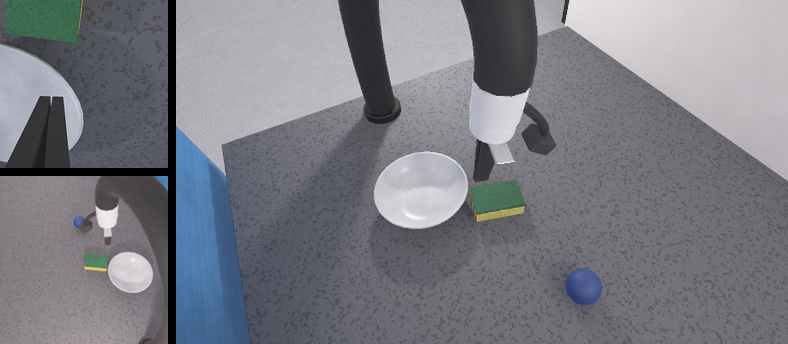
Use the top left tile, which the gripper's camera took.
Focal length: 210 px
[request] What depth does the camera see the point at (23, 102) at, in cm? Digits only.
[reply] 27.6
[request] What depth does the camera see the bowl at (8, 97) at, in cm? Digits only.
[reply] 27.2
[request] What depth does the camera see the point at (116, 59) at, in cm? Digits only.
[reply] 23.4
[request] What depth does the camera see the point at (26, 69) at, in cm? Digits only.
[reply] 24.4
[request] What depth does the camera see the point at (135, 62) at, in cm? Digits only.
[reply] 23.5
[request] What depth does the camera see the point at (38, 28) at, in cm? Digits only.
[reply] 18.3
